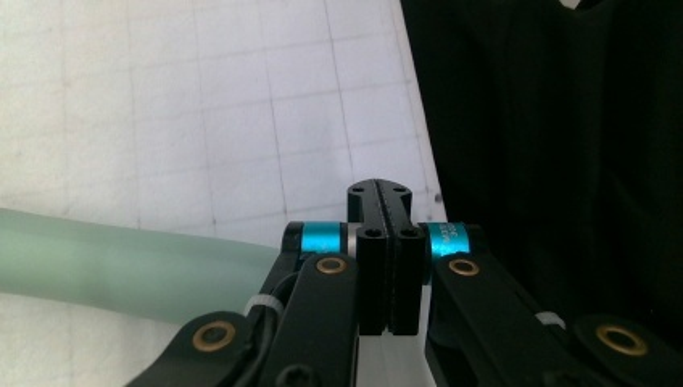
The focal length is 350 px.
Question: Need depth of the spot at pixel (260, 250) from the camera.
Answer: roughly 105 millimeters

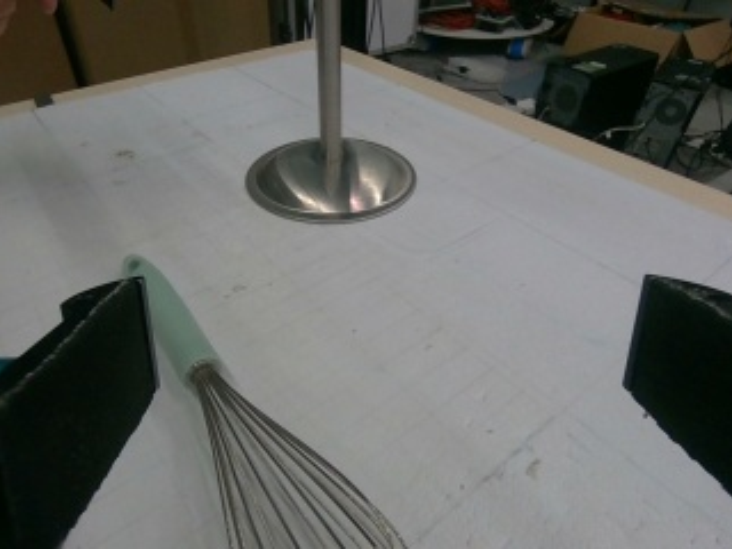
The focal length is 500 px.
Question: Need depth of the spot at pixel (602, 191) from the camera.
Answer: roughly 428 millimeters

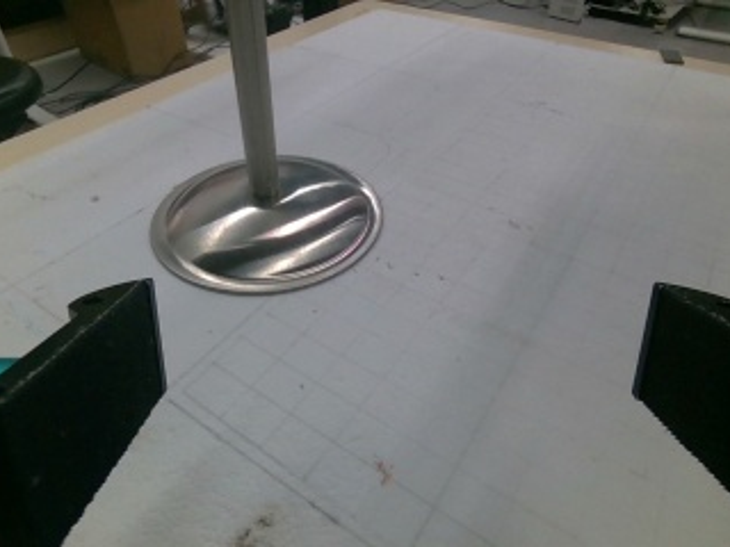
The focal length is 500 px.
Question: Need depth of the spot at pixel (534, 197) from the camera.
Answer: roughly 350 millimeters

